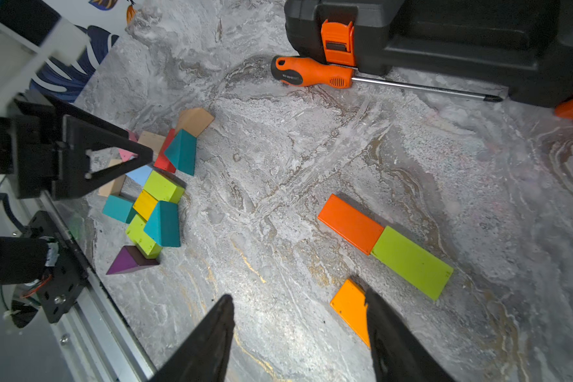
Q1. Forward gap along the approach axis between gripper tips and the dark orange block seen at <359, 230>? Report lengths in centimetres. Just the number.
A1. 10.7

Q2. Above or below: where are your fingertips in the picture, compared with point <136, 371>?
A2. above

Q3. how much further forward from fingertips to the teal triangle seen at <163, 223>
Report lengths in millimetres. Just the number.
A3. 165

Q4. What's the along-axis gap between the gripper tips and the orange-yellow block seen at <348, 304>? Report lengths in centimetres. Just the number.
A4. 6.8

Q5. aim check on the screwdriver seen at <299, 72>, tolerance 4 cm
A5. no

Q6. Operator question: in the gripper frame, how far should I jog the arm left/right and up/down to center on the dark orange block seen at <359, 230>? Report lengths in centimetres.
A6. right: 5.5, down: 4.4

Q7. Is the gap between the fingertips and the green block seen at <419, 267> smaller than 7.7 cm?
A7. no

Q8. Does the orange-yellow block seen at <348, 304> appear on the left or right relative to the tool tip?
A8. right

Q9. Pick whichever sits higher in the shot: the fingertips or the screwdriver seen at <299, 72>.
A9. the screwdriver seen at <299, 72>

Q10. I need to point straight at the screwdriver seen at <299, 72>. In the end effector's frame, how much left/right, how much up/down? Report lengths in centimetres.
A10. left: 0.5, up: 8.2

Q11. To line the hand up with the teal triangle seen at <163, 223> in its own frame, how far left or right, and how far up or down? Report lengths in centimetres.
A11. left: 18.0, down: 8.0

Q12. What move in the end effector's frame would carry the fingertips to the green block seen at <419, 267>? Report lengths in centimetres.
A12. right: 10.1, down: 5.6, forward: 7.5

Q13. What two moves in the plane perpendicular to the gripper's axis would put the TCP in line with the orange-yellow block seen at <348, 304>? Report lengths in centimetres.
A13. right: 4.2, down: 9.2

